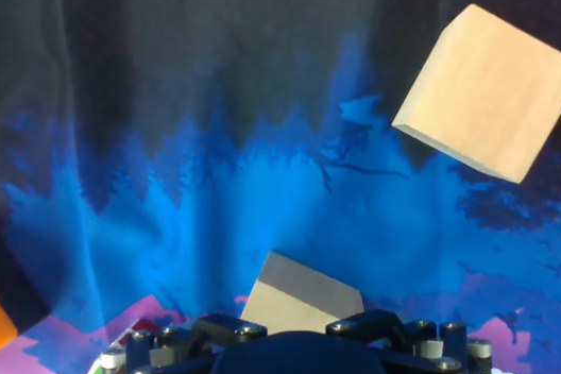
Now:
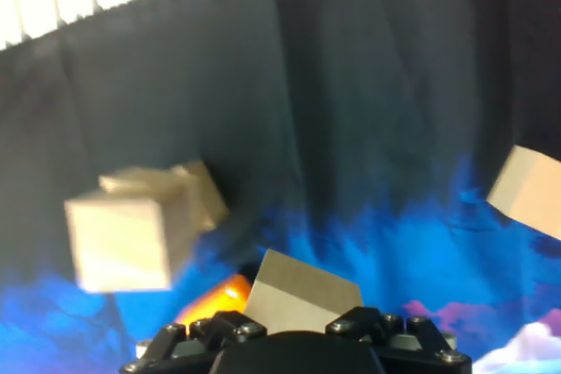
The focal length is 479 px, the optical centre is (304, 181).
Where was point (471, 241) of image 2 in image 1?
[358, 191]
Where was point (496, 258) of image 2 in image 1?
[399, 223]
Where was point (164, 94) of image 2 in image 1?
out of view
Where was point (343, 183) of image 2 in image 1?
[145, 76]
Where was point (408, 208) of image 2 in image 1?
[254, 128]
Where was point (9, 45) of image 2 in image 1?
out of view
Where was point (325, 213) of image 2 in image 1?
[113, 127]
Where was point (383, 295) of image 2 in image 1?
[208, 279]
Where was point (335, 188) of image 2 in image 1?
[130, 84]
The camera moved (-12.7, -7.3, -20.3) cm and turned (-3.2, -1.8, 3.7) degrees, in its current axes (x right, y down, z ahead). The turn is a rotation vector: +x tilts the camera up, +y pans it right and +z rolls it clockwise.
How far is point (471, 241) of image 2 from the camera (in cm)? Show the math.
In image 1: (358, 191)
Lens distortion: small
With the camera's turn undone = (358, 191) rotated by (3.2, 1.8, -3.7) degrees = (373, 160)
Shift in x = 373 - 471 = -98 px
Pixels from centre = 373 - 304 = 69 px
Depth = (focal length · move right - pixels from centre · move ahead) / shift = (479 · (-12.7) - 69 · (-20.3)) / (-98) = (-6083.3 - (-1400.7)) / (-98) = -4682.6 / (-98) = 47.8 cm
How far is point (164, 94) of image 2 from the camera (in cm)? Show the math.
In image 1: out of view, so can't triangulate
Estimated depth ≈ 47.9 cm
